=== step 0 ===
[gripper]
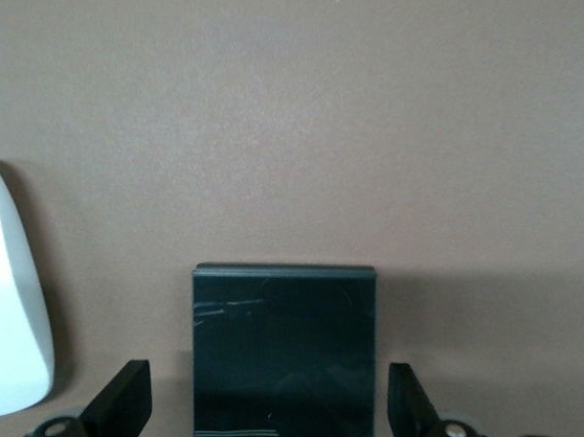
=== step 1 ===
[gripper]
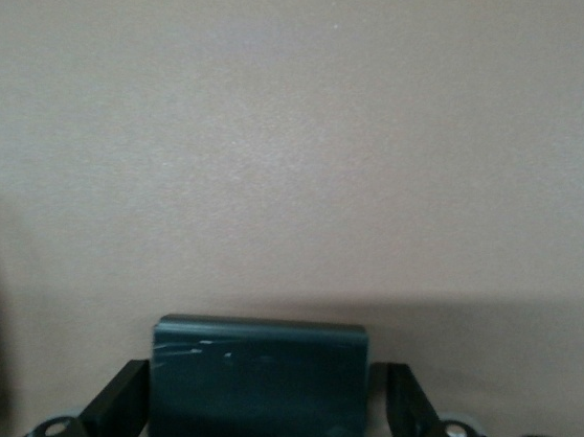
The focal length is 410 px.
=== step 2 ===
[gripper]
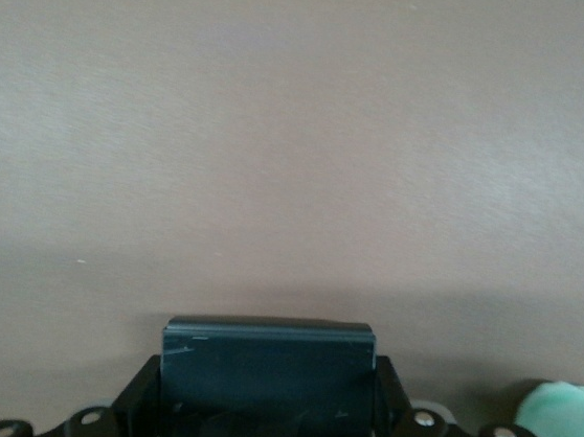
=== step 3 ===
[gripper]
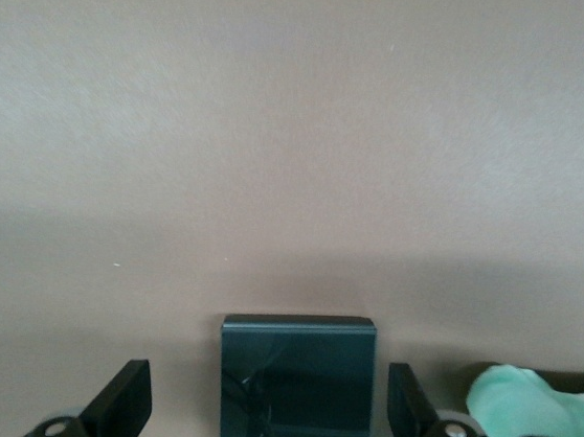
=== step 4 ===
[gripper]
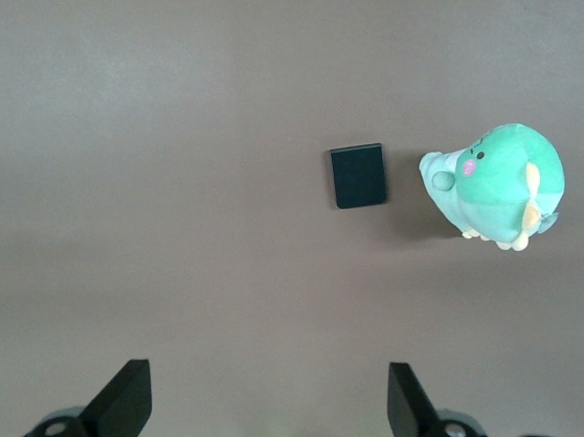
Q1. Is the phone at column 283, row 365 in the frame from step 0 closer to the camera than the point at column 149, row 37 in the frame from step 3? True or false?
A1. true

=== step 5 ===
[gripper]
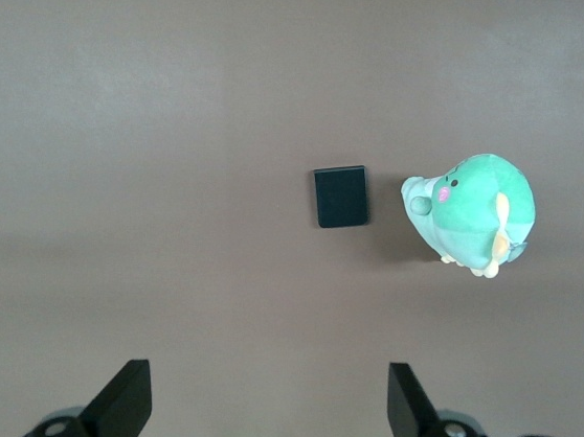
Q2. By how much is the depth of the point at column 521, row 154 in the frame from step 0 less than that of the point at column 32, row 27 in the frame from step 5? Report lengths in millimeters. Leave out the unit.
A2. 395

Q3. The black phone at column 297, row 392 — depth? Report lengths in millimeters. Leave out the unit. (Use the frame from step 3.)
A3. 188

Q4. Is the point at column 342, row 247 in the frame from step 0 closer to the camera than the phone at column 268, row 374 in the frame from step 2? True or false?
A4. false

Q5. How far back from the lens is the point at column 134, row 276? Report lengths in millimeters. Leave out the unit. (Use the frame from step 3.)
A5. 194

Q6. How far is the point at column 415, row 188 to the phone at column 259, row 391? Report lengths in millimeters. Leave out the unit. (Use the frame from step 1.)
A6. 90

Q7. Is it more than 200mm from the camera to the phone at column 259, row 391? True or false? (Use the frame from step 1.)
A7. false

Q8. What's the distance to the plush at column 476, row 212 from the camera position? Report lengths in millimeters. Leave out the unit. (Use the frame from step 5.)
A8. 408

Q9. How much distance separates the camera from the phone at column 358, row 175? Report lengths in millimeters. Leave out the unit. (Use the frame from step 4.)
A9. 568

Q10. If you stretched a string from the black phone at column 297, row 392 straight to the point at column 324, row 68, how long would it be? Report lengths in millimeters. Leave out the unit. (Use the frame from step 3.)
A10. 153

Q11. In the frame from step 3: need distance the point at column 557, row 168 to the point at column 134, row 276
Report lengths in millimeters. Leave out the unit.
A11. 213

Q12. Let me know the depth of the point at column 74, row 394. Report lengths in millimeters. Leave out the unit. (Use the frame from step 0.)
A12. 183

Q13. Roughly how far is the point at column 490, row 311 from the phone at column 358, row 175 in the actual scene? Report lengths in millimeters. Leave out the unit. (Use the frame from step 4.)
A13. 297

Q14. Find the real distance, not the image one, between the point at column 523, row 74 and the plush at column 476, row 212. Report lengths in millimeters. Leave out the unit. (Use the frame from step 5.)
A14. 268

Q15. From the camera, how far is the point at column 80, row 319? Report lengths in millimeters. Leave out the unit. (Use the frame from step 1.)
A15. 156

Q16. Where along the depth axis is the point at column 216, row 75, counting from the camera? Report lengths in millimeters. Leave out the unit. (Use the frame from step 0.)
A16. 179

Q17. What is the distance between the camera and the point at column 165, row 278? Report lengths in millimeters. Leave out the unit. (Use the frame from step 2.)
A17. 158

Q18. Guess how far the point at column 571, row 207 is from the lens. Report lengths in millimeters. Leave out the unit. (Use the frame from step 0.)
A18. 166

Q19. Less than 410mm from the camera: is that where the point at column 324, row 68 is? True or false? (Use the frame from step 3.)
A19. true

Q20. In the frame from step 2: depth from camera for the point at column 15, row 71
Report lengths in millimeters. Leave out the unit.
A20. 156

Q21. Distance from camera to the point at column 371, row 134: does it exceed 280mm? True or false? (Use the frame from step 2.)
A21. false

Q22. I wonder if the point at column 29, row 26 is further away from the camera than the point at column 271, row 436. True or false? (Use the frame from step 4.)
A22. false

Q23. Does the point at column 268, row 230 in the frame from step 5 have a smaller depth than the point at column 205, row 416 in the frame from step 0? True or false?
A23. false

